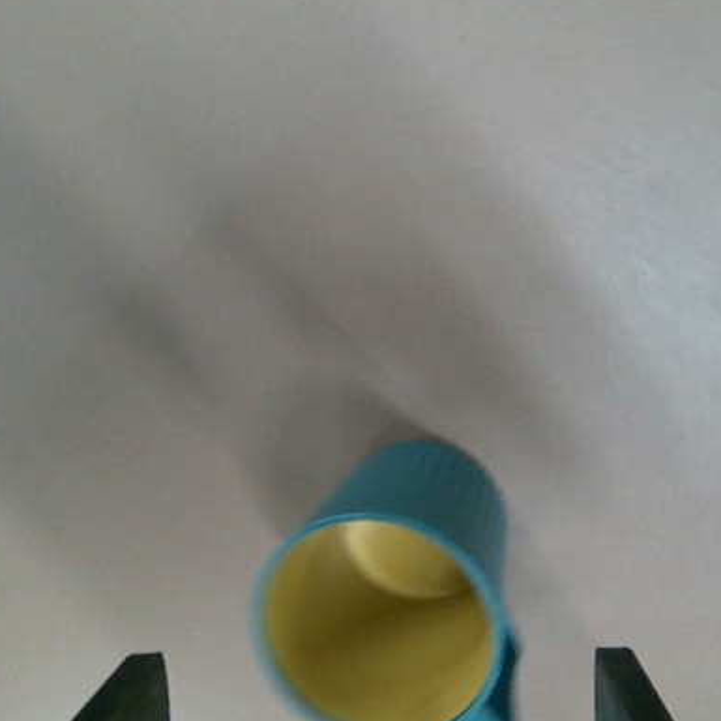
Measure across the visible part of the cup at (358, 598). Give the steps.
True size ≈ 8.4 cm
Endpoints: (255, 598), (500, 598)
Apparent size = 500 - 255 = 245 px
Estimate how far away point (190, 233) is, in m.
0.298
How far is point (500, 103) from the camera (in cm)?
26.8
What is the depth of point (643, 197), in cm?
26.7
